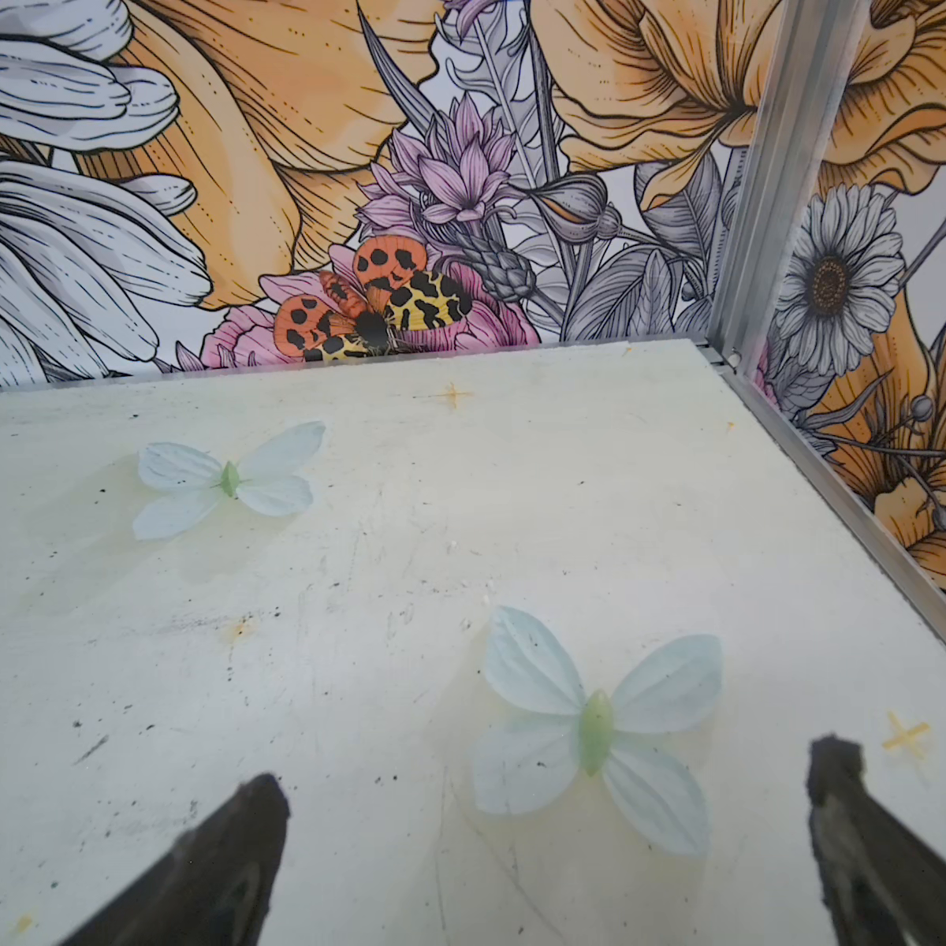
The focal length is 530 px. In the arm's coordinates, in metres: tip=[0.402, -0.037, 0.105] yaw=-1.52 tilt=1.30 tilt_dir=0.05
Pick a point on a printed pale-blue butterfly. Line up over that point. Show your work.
Printed pale-blue butterfly: pixel (595, 728)
Spot straight below the gripper: (535, 932)
Error right in the image ≈ 0.023 m
Error up in the image ≈ 0.061 m
Image right, in the arm's axes = (cos(yaw), sin(yaw)) = (cos(-1.52), sin(-1.52)) = (0.051, -0.999)
Image up, in the arm's axes = (-sin(yaw), cos(yaw)) = (0.999, 0.051)
Move = error right * image right + error up * image up = 0.023 * (0.051, -0.999) + 0.061 * (0.999, 0.051) = (0.062, -0.020) m
New position = tip + move = (0.402, -0.037) + (0.062, -0.020) = (0.464, -0.057) m
Distance to move = sqrt(0.062^2 + (-0.020)^2) = 0.065 m
Lined up before moving (within 0.02 m)? 0.065 >= 0.02, so no
